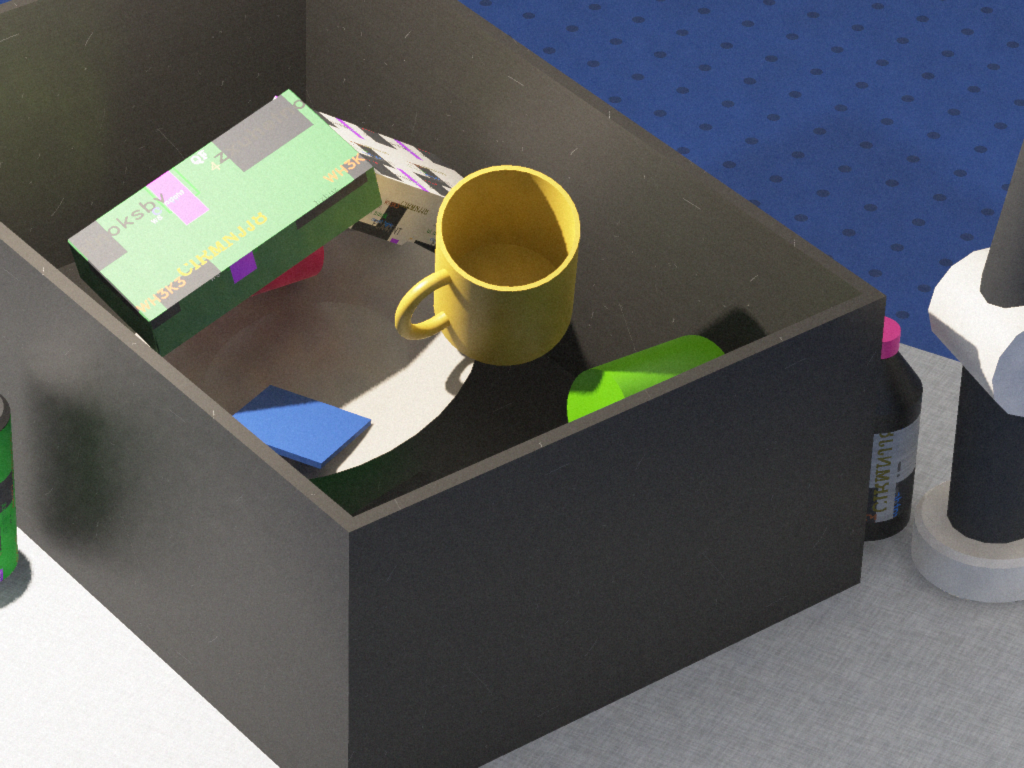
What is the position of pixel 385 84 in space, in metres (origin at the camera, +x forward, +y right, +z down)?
(2.943, -0.087, -0.206)

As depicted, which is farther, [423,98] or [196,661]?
[423,98]

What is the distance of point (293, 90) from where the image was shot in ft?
9.925

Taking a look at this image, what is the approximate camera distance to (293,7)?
298.6 cm

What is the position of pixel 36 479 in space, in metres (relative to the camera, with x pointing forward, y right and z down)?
(2.682, -0.298, 0.060)

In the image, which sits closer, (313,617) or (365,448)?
(313,617)

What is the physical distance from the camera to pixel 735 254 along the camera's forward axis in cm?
267.3

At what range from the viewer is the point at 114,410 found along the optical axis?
8.396 feet

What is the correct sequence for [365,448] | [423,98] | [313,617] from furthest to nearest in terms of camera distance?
1. [423,98]
2. [365,448]
3. [313,617]

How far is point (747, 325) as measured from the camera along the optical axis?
2690 mm

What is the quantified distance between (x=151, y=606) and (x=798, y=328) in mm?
431

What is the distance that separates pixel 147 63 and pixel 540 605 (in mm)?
603

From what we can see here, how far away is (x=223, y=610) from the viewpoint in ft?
8.313

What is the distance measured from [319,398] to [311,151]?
158mm

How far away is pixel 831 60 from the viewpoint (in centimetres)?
439.4

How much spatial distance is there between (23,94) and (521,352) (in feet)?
1.424

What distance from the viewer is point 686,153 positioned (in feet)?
13.918
